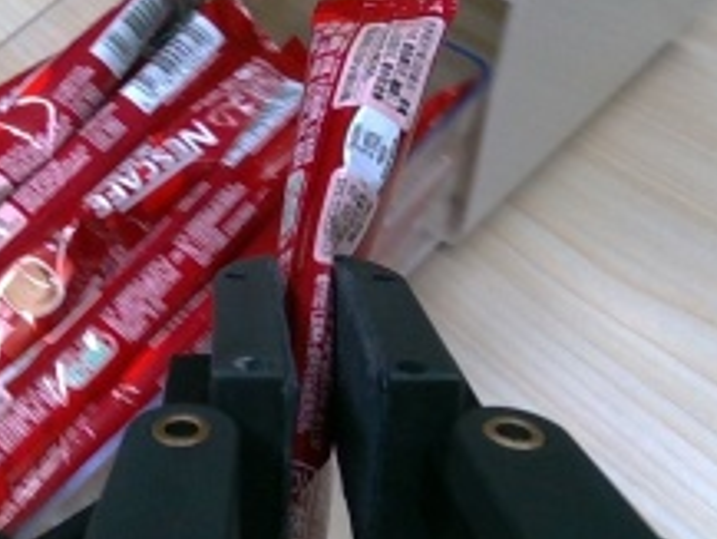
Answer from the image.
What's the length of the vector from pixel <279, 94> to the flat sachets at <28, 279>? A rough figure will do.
Roughly 8 cm
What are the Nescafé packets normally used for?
Making instant coffee
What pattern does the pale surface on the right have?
It has a light, streaky wood-grain pattern.
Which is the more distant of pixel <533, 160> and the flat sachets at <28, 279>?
Pixel <533, 160>
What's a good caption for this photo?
A black gripper holds a red stick sachet above a container of similar Nescafé sachets.
